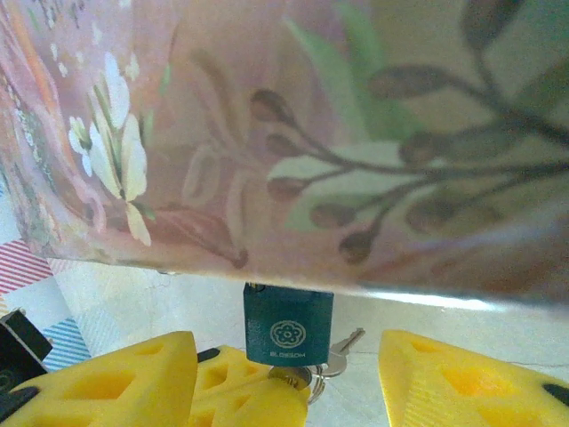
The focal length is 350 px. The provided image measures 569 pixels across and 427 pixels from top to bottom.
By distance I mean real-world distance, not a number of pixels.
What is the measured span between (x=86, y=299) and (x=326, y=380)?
1.443 ft

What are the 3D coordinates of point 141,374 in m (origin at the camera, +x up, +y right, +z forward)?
(-0.031, -0.027, 0.067)

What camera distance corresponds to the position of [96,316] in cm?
49.4

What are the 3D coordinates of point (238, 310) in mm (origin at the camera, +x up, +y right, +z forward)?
(-60, -26, 218)

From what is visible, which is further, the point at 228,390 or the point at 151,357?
the point at 228,390

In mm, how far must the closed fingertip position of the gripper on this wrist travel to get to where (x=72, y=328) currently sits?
727

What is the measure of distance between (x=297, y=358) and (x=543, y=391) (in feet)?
0.177

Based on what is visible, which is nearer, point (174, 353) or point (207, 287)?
point (174, 353)

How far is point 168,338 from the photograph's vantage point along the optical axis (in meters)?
0.083

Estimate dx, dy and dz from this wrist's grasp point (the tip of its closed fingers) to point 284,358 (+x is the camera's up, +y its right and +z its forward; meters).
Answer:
(-0.004, 0.000, 0.002)

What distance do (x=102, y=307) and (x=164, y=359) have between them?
1.451 ft

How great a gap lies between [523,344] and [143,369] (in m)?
0.111

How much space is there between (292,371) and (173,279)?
184mm

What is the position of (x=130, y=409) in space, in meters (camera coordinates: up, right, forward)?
(-0.032, -0.024, 0.056)

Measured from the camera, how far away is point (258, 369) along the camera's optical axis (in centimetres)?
11.8

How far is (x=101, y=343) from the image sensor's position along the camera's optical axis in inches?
20.88

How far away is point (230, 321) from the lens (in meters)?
0.229

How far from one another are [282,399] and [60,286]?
640 millimetres

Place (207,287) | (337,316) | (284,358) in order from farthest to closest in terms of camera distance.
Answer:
(207,287) > (337,316) > (284,358)

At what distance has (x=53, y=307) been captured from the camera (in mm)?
658

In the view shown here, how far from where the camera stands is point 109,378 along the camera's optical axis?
7.1 centimetres

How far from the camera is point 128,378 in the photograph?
70 mm

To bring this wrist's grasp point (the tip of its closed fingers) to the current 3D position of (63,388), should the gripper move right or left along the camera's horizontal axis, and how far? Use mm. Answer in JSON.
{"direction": "left", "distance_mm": 41}

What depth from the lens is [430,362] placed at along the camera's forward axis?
0.070 meters

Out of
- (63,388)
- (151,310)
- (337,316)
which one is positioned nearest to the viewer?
(63,388)

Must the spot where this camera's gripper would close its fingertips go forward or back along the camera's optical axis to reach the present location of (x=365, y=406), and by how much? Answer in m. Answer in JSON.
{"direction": "forward", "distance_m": 0.074}

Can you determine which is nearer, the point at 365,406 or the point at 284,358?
the point at 284,358
